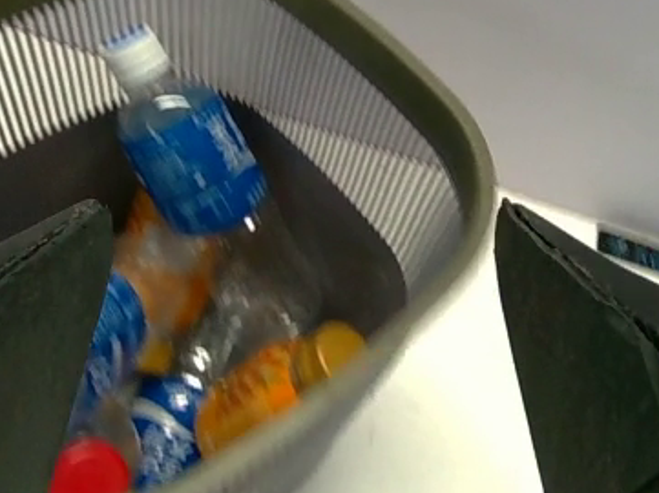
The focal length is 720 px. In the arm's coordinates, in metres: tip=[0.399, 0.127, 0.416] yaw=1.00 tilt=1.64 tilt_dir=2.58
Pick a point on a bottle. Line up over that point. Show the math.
Bottle: pixel (269, 384)
Spot straight below the gripper: (270, 412)
Offset right in the image ≈ 0.004 m
Offset up in the image ≈ 0.079 m
Image right, in the arm's axes = (cos(yaw), sin(yaw)) = (cos(1.00), sin(1.00)) = (0.540, 0.841)
Image up, in the arm's axes = (-sin(yaw), cos(yaw)) = (-0.841, 0.540)
Move = offset right · image right + offset up · image up = 0.004 · (0.540, 0.841) + 0.079 · (-0.841, 0.540) = (-0.064, 0.046) m
New position = tip + move = (0.399, 0.127) + (-0.064, 0.046) = (0.335, 0.173) m
Length of the move = √((-0.064)² + 0.046²) = 0.079 m
Lined up already (within 0.02 m)? 0.079 ≥ 0.02, so no
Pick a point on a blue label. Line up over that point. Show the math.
Blue label: pixel (199, 170)
Spot straight below the gripper: (270, 412)
Offset right in the image ≈ -0.044 m
Offset up in the image ≈ 0.163 m
Image right, in the arm's axes = (cos(yaw), sin(yaw)) = (cos(1.00), sin(1.00)) = (0.540, 0.841)
Image up, in the arm's axes = (-sin(yaw), cos(yaw)) = (-0.841, 0.540)
Move = offset right · image right + offset up · image up = -0.044 · (0.540, 0.841) + 0.163 · (-0.841, 0.540) = (-0.161, 0.051) m
New position = tip + move = (0.399, 0.127) + (-0.161, 0.051) = (0.238, 0.178) m
Length of the move = √((-0.161)² + 0.051²) = 0.169 m
Lined up already (within 0.02 m)? 0.169 ≥ 0.02, so no
